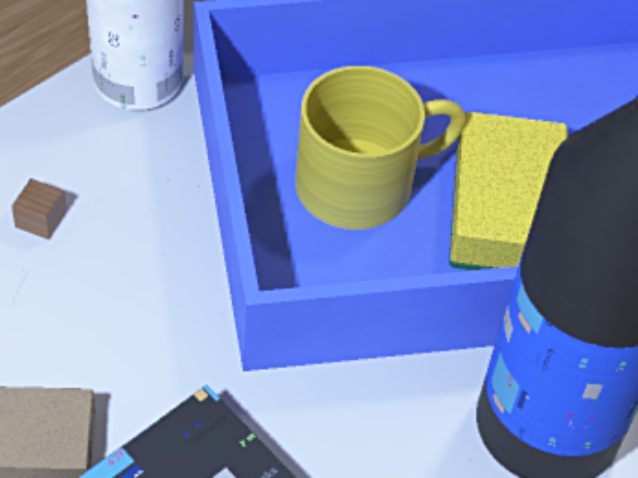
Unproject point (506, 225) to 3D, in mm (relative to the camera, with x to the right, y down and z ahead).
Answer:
(121, -9, 942)

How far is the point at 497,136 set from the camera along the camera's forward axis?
0.987m

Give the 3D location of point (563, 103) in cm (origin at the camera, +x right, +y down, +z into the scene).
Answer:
(17.9, -10.0, 106.3)

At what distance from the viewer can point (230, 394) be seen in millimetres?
899

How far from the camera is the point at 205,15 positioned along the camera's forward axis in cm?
99.3

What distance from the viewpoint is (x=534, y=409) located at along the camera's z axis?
821 millimetres

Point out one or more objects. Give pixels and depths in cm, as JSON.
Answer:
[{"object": "block", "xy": [39, 208], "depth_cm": 94.2}, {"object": "sponge", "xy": [499, 186], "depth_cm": 96.1}]

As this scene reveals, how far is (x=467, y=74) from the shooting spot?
42.31 inches

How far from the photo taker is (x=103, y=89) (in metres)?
1.023

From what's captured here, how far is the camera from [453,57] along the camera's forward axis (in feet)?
3.555

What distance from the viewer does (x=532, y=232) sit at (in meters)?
0.752
